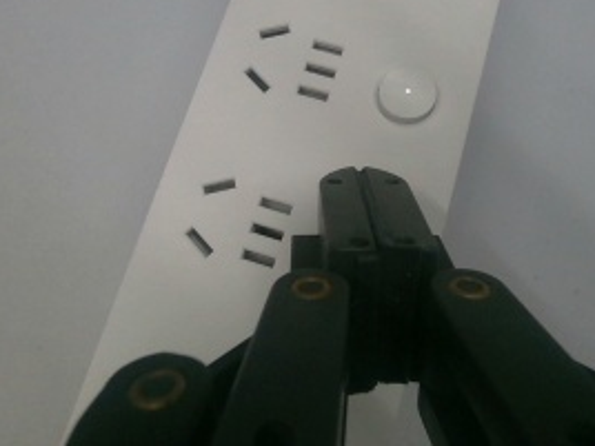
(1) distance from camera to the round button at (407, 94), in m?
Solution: 0.116
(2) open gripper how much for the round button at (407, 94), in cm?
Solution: 1.4
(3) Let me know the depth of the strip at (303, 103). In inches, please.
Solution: 4.7
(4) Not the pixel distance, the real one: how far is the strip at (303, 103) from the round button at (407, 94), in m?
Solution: 0.025
